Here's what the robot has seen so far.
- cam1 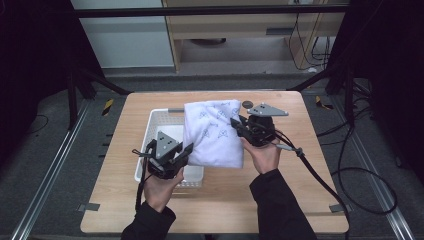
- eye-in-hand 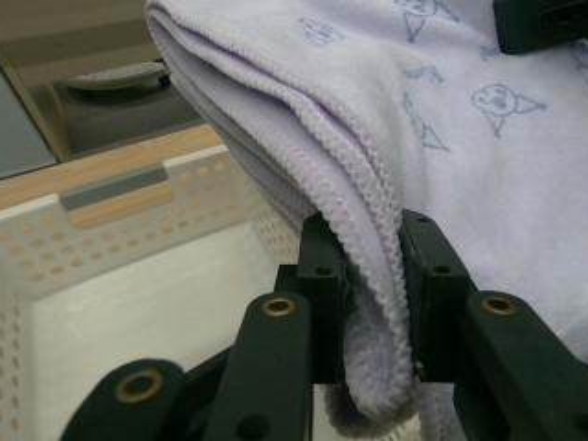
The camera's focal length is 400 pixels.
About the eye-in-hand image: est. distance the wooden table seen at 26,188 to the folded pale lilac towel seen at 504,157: 0.485 meters
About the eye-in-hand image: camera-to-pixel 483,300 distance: 0.068 meters
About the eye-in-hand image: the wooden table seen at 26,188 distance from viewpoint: 0.454 meters
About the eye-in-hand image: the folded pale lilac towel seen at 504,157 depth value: 0.137 meters
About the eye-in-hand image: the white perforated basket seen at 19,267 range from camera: 0.322 meters
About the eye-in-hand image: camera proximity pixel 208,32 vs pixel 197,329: Pixel 208,32
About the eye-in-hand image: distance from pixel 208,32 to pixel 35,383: 0.291 meters
